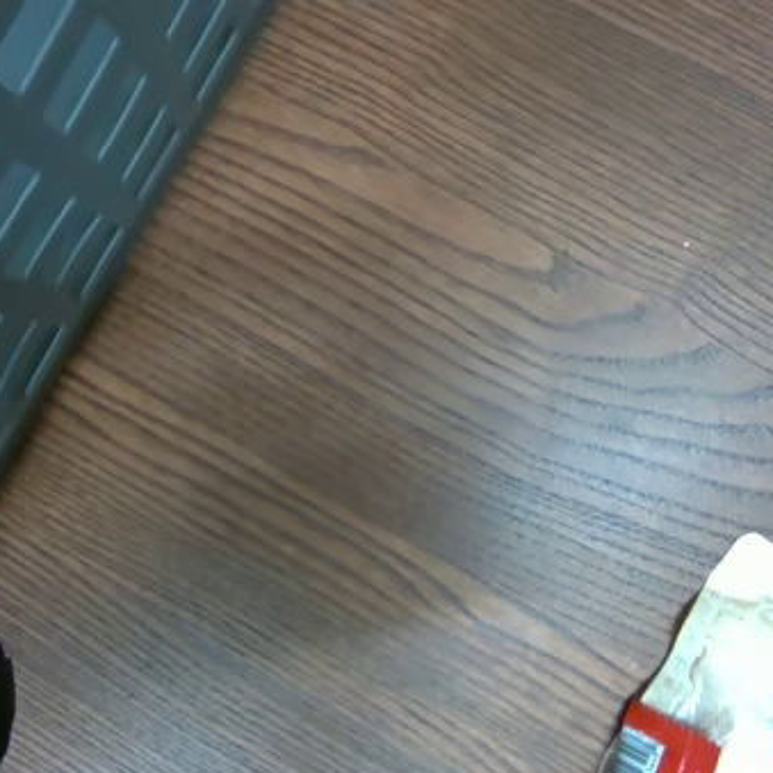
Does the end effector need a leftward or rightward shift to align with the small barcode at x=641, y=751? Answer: Right
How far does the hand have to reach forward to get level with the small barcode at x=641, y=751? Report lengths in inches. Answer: 4.5 in
